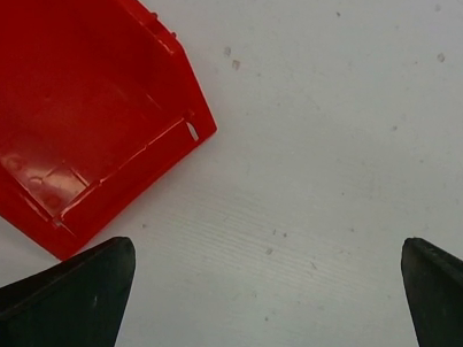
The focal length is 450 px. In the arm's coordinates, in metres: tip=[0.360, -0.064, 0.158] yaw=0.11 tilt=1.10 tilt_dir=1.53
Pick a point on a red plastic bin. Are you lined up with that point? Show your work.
Red plastic bin: at (39, 90)
Where the gripper would land, going straight down: (205, 287)
Gap right in the picture ≈ -0.112 m
Gap up in the picture ≈ 0.122 m
Picture right, in the arm's axes = (cos(yaw), sin(yaw)) = (cos(0.11), sin(0.11)) = (0.994, 0.110)
Picture up, in the arm's axes = (-sin(yaw), cos(yaw)) = (-0.110, 0.994)
Move = gap right * picture right + gap up * picture up = -0.112 * (0.994, 0.110) + 0.122 * (-0.110, 0.994) = (-0.125, 0.109) m
New position = tip + move = (0.360, -0.064) + (-0.125, 0.109) = (0.235, 0.045) m
Distance to move = sqrt((-0.125)^2 + 0.109^2) = 0.166 m
Lined up (within 0.02 m)? 0.166 >= 0.02, so no
